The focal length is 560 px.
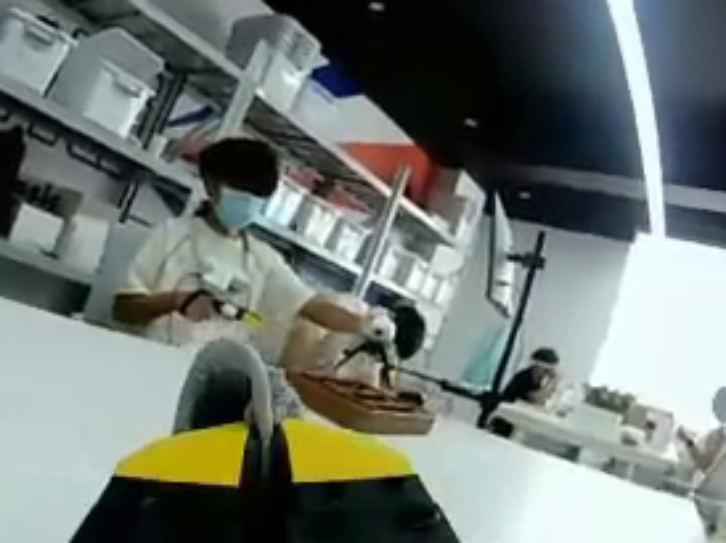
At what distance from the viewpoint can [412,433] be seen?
1.27 metres

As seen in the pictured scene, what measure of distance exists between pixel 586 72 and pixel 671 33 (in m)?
0.67

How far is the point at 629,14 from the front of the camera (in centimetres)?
213.1

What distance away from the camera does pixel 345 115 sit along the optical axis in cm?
410.8

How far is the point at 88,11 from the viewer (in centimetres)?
215.5

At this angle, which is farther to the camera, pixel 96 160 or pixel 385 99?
pixel 385 99

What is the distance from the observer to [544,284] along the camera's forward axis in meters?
5.76

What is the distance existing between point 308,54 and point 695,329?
4646 millimetres

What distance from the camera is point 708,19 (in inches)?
98.45

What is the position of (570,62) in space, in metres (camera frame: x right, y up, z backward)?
(1.363, 1.240, -3.201)

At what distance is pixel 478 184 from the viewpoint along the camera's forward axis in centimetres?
546.5

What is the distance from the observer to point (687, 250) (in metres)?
5.20

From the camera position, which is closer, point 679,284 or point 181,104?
point 181,104

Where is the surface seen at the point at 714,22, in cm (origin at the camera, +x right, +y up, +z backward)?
(207.9, 125.0, -250.2)

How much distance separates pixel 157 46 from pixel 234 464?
2.71m

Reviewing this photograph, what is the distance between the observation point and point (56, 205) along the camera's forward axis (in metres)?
2.39

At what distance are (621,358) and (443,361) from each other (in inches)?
73.32

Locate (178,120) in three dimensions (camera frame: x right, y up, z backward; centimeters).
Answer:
(-100.6, 82.3, -288.2)

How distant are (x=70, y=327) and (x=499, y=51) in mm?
3148

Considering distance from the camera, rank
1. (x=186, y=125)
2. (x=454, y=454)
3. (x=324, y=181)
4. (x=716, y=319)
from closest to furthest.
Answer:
(x=454, y=454) < (x=186, y=125) < (x=324, y=181) < (x=716, y=319)

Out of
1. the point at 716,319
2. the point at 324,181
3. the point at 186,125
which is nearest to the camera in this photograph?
the point at 186,125

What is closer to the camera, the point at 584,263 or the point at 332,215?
the point at 332,215

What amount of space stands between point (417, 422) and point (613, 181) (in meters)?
4.29
